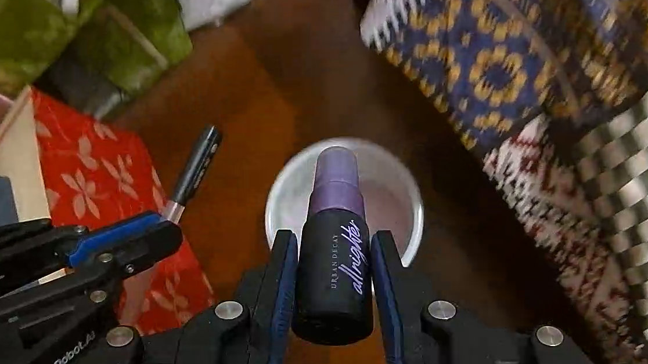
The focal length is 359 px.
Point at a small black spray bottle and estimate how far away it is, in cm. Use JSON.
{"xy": [337, 264], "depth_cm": 10.5}
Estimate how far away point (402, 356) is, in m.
0.067
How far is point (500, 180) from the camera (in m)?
0.266
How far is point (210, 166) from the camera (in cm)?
69.0
